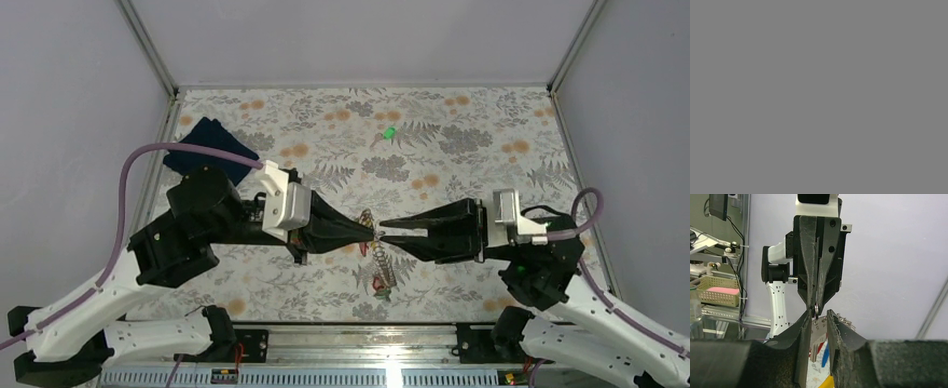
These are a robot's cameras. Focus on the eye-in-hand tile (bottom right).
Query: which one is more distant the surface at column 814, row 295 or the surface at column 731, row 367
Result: The surface at column 814, row 295.
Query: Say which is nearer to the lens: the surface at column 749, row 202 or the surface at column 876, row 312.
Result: The surface at column 749, row 202.
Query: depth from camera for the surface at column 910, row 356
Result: About 1.3 in.
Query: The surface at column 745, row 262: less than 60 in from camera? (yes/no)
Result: Yes.
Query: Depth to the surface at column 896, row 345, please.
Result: About 1.3 in.
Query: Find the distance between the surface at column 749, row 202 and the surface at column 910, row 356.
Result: About 31.4 in.
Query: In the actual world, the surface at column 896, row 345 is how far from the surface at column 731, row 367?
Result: About 1.3 in.
